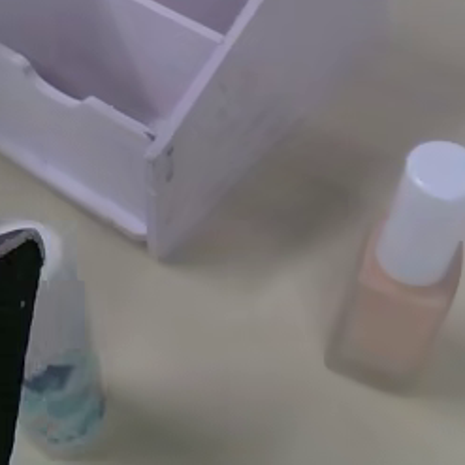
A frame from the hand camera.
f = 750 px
Is the beige bottle @ (409, 275) under 2 cm wide?
Nope.

For the beige bottle @ (409, 275) to end up horizontally centred in the image, which way sideways does it need to move?
Left.

